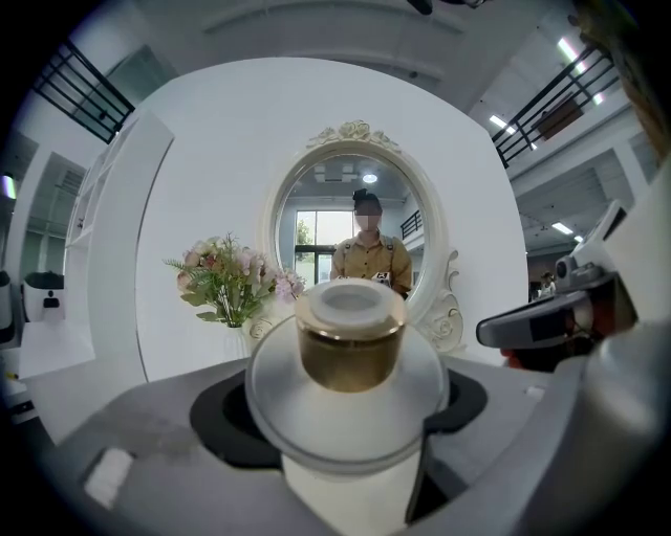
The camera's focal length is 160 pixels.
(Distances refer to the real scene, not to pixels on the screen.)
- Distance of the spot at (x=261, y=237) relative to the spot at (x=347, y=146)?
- 15.4 inches
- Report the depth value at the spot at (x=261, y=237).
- 15.2 inches
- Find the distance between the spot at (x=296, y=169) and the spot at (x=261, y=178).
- 4.8 inches
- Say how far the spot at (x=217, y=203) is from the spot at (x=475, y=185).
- 37.5 inches
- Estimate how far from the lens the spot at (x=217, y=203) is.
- 17.1 inches
